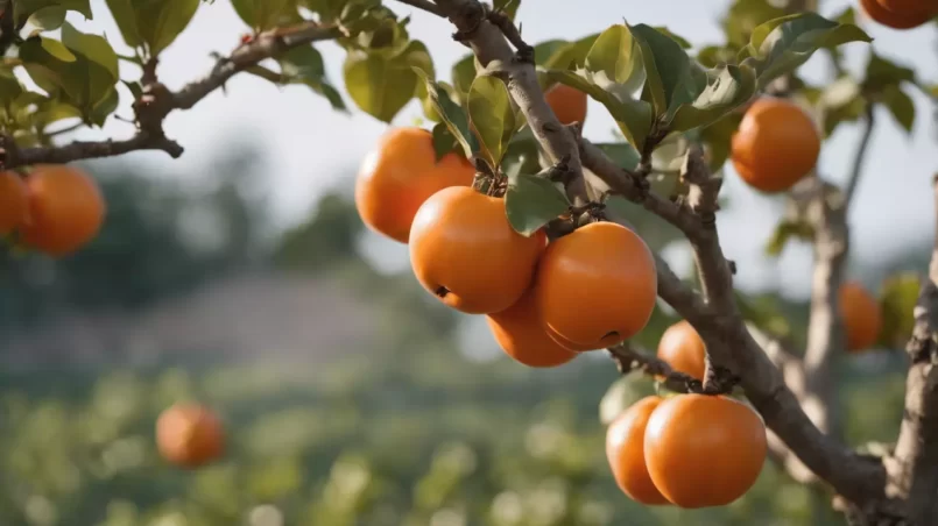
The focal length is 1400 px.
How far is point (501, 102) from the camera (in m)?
0.756
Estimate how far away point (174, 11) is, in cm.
88.3
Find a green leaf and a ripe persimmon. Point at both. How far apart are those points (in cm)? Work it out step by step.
Green leaf: pixel (795, 42), depth ≈ 78.1 cm
Ripe persimmon: pixel (472, 251), depth ≈ 71.6 cm
Gap across the image ≈ 21.5 cm
Depth gap = 78.1 - 71.6 = 6.5 cm
Total distance = sqrt(gap across the image^2 + depth gap^2) = sqrt(21.5^2 + 6.5^2) = 22.5 cm
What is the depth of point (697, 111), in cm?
74.8
